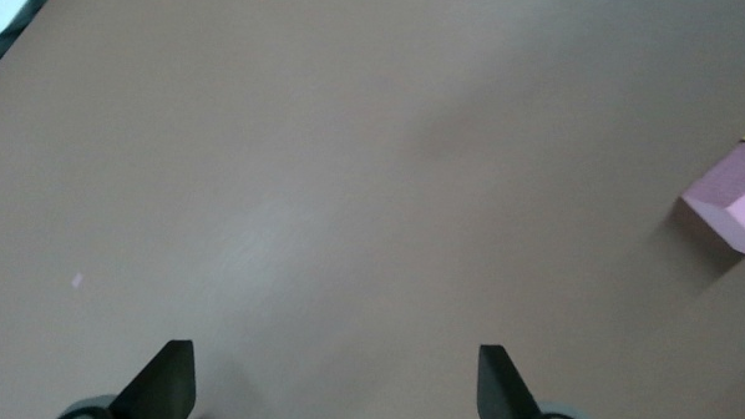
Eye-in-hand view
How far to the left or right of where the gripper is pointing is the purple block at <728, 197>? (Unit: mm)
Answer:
right: 259 millimetres
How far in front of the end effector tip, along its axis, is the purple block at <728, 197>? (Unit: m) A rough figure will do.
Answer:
0.17 metres
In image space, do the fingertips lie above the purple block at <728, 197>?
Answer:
no
